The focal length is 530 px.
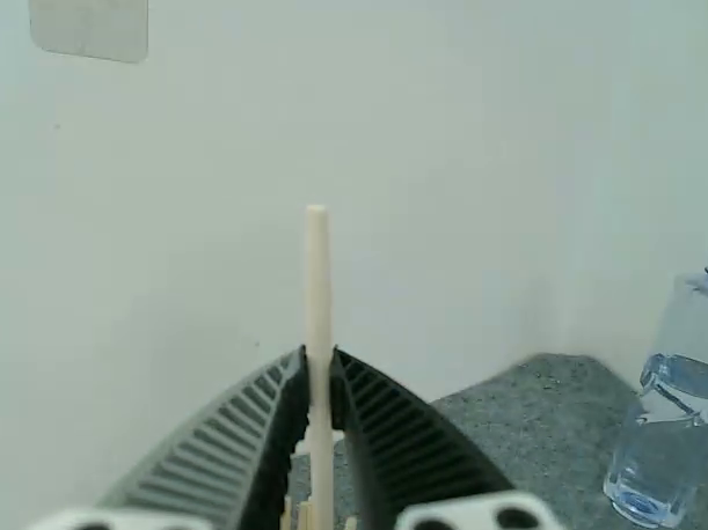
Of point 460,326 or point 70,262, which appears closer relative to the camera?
point 70,262

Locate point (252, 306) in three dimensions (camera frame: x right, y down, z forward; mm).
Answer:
(-86, 35, 441)

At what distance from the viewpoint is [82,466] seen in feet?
1.217

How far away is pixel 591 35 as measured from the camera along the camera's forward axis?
51.6 centimetres

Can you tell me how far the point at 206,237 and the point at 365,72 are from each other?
0.169 metres

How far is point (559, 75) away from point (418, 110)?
175 millimetres

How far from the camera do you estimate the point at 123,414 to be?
39.9cm

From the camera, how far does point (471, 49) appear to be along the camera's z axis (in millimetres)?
438

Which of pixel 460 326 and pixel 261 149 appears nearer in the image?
pixel 261 149

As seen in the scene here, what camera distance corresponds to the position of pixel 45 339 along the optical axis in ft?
1.124

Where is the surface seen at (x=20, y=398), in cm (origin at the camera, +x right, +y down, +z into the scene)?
(-22.7, 9.1, 35.4)

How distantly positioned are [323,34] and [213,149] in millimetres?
107

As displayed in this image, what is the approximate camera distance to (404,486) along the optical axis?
3.36 inches

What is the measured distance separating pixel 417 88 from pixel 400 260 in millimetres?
164

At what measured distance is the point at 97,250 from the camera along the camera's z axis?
33.6 centimetres

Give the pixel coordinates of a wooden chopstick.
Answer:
(315,281)

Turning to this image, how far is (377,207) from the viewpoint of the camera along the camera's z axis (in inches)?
18.18

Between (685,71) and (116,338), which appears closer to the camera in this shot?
(116,338)
